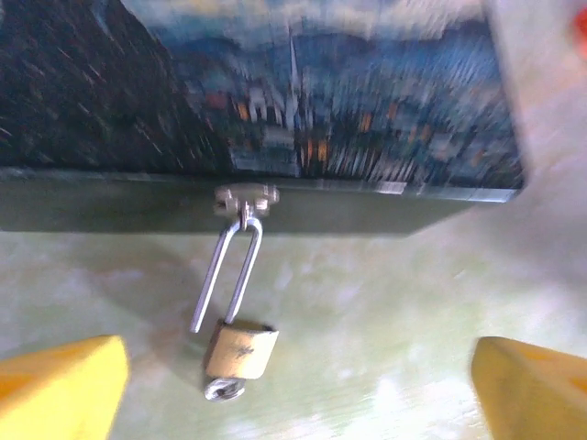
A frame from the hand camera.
What's the spatial distance between the key @ x=224, y=392 and the padlock @ x=240, y=351? A rough figure will do. Say it as you would aloud.
three centimetres
Tell me the distance from the viewpoint to the dark painted box @ x=348, y=101. A rough figure will do. Say it as you would aloud.
fourteen centimetres
Is the key @ x=224, y=392 less than 11 centimetres from the camera? Yes or no?
no
Work out how far the surface at x=150, y=176 is from the camera's viewpoint. A rough figure will do. Say it as you would aloud.
twelve centimetres
In this picture, how far from the camera is the padlock @ x=240, y=351? A rough figure will do. Say it as you would aloud.
seventeen centimetres
